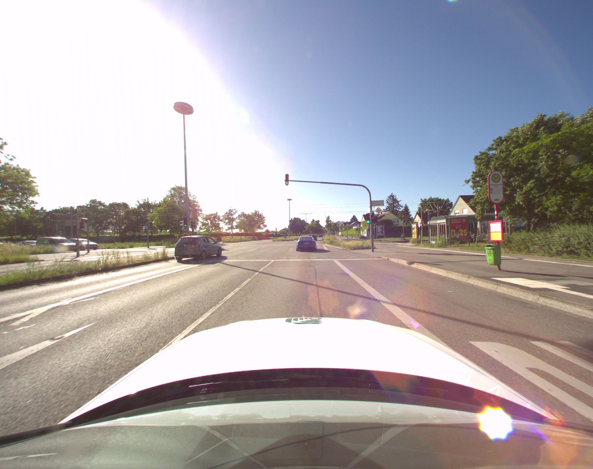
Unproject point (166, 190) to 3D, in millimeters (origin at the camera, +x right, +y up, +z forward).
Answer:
(-30341, 9494, 50043)

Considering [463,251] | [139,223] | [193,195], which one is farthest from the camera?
[139,223]

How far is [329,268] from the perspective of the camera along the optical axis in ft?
31.9

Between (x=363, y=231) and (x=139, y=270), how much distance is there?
50.3 metres

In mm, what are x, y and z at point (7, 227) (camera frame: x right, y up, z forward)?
(-72570, 1398, 54881)

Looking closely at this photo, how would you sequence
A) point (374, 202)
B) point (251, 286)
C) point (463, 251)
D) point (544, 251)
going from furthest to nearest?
1. point (374, 202)
2. point (463, 251)
3. point (544, 251)
4. point (251, 286)

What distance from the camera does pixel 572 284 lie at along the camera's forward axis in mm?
5559

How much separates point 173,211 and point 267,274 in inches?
1845

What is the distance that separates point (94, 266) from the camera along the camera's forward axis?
960 cm

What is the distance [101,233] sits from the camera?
67.1 m

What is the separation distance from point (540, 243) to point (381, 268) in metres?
9.28

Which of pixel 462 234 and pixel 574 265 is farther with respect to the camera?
pixel 462 234

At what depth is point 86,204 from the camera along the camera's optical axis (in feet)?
189

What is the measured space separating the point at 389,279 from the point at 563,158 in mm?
11234

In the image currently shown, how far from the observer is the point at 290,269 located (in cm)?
933

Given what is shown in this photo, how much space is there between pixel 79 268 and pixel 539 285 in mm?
15349

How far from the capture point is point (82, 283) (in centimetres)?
706

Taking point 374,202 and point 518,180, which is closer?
point 518,180

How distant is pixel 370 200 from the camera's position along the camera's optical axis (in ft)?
58.8

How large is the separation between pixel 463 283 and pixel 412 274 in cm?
173

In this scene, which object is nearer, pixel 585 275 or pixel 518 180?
pixel 585 275

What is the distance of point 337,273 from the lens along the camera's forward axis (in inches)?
331

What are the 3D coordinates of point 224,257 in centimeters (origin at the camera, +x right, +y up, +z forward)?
(-516, -161, 1495)
